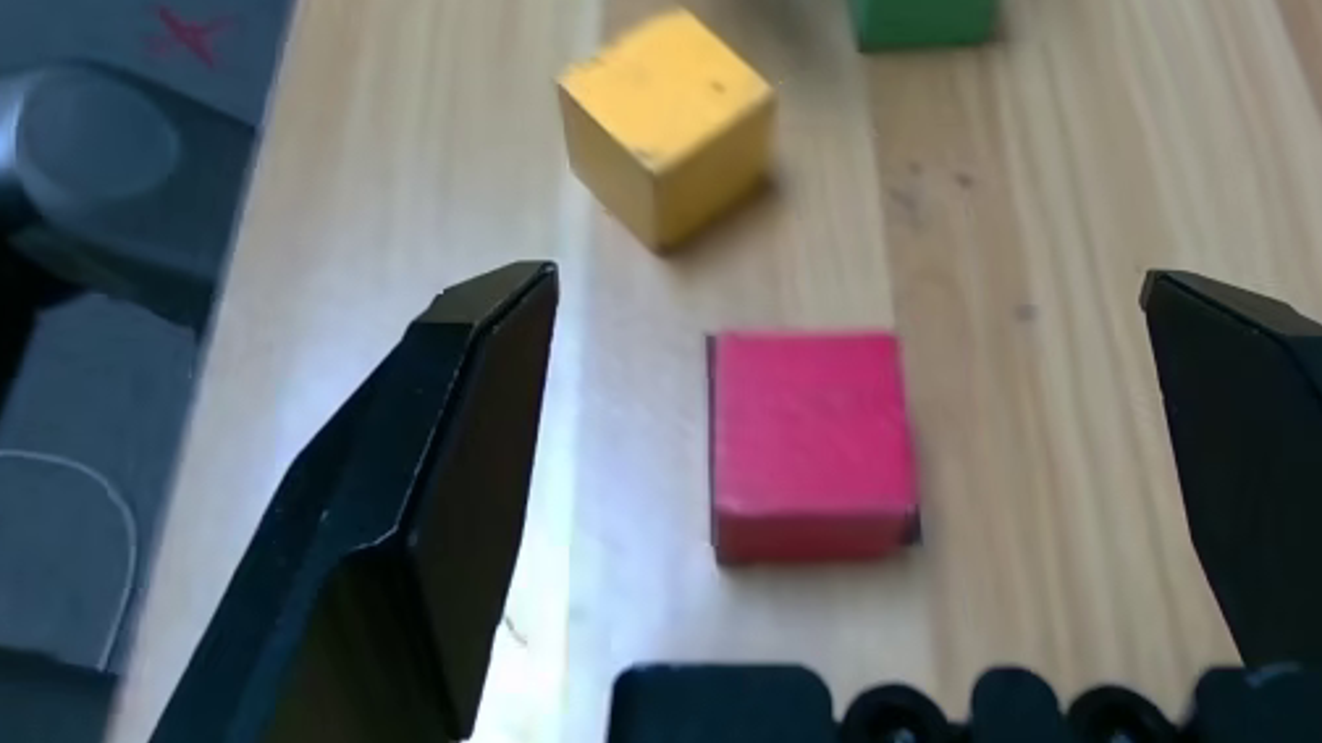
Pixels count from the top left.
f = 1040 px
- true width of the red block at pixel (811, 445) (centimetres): 4.1
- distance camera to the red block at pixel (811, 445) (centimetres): 21.0
